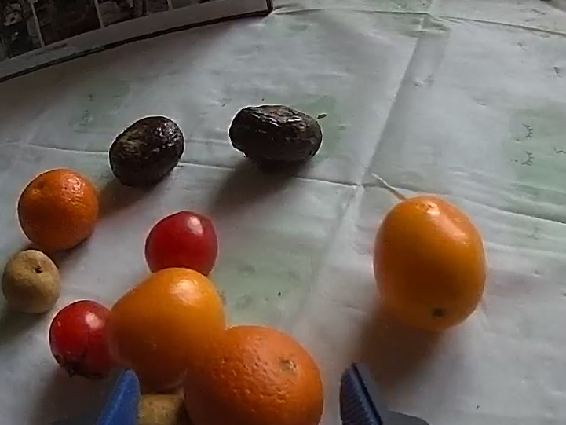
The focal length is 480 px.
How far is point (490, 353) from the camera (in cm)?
13.7
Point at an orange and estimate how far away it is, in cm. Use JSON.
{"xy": [254, 390], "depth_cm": 11.6}
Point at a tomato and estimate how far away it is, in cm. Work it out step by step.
Pixel: (180, 241)
Edge pixels: (146, 239), (217, 244)
Span in the image = √((217 - 146)² + (244 - 239)²) = 71 px
Real span ≈ 2.7 cm
Depth = focal length · real span / span in the image = 480 · 2.7 / 71 = 18.3 cm
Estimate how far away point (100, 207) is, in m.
0.233
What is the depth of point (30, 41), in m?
0.393
